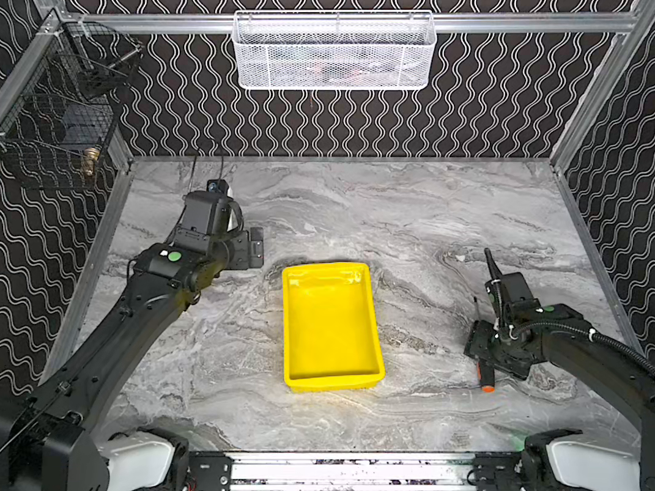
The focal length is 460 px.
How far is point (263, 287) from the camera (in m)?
0.987
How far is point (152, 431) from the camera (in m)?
0.671
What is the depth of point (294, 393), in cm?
85.1
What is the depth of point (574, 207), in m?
1.200
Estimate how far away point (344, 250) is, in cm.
105.1
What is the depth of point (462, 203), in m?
1.143
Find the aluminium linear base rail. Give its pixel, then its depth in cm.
(259, 483), 76.8 cm
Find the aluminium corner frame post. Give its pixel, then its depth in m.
(601, 92), 1.067 m
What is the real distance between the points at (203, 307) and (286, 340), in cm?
21.9
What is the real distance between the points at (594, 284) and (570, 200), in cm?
28.3
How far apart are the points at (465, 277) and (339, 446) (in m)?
0.442
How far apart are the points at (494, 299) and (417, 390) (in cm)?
24.3
